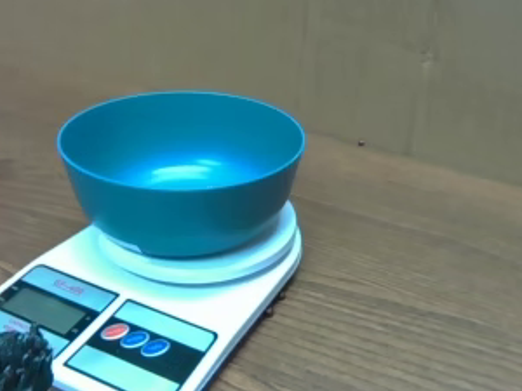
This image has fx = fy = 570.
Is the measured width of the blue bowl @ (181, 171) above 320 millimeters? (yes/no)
no
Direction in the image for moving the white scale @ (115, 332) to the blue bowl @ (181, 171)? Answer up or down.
up
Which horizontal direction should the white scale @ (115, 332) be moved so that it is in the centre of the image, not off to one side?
right
